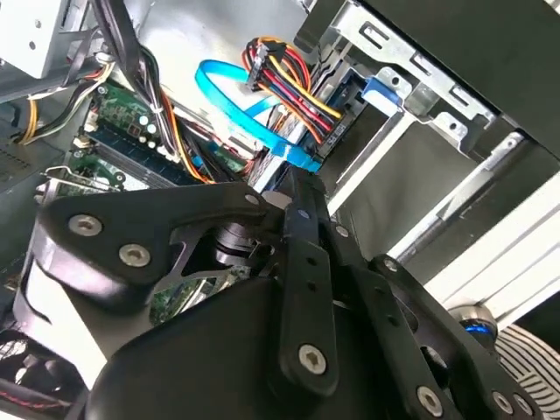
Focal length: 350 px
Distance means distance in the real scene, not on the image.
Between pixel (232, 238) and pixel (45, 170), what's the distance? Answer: around 29.6 centimetres
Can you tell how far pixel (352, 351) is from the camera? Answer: around 7.8 centimetres
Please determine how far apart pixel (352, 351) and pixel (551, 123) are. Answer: around 13.5 centimetres
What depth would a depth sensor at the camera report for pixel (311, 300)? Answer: around 7.8 centimetres
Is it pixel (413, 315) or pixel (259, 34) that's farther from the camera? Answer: pixel (259, 34)
